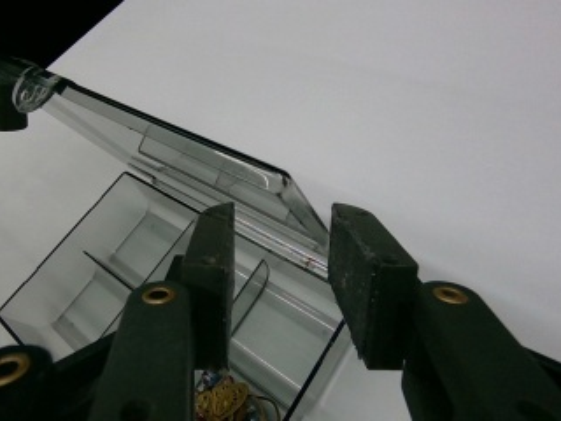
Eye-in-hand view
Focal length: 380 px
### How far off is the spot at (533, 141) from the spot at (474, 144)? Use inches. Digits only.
1.4

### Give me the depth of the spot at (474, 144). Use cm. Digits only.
26.9

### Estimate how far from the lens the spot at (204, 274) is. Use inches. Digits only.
2.9

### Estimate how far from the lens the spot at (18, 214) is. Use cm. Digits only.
33.0

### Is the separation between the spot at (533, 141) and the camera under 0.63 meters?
yep

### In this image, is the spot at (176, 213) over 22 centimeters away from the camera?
yep

